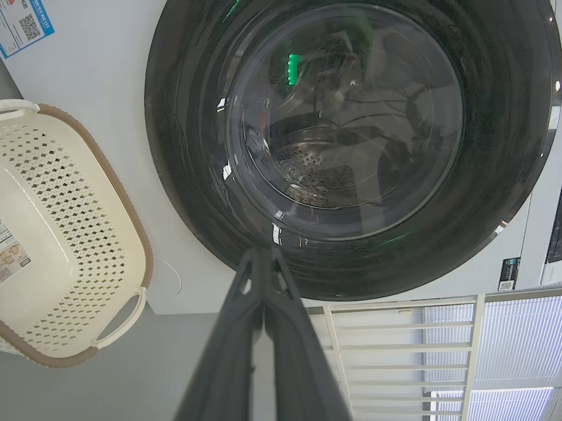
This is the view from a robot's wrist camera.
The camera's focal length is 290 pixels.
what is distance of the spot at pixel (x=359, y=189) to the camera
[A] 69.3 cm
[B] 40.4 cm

B

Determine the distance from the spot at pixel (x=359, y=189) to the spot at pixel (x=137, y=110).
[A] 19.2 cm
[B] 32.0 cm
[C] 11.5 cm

B

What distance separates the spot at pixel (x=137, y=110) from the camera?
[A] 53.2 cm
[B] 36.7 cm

B

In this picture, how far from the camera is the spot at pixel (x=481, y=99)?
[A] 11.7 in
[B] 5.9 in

A

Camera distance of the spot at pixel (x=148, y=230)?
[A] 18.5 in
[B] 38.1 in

A

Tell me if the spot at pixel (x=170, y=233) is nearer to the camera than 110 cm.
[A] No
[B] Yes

B

